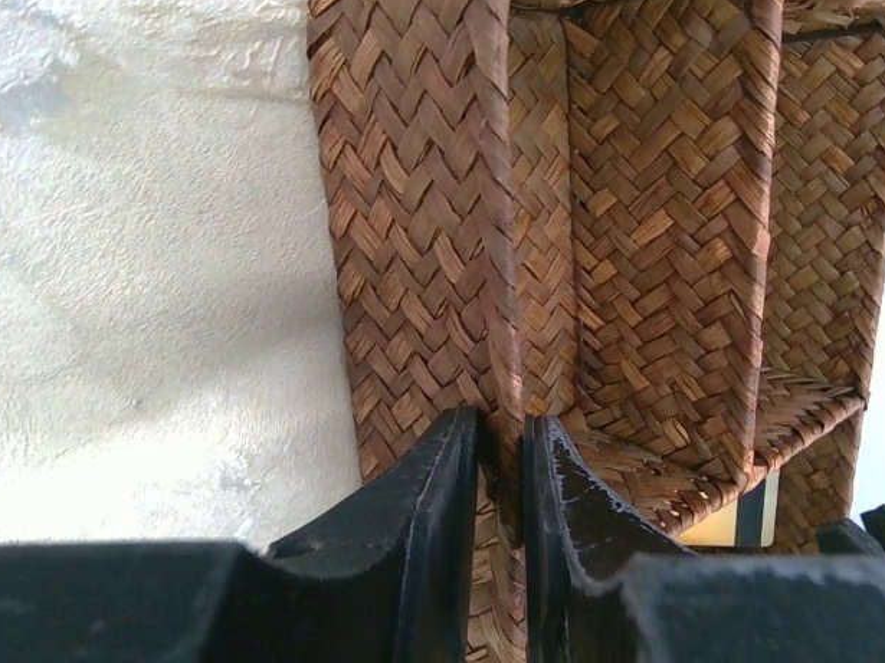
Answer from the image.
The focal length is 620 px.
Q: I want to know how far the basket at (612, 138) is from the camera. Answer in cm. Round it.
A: 21cm
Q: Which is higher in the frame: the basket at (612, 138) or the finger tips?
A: the basket at (612, 138)
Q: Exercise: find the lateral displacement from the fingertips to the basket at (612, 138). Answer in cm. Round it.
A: right by 3cm
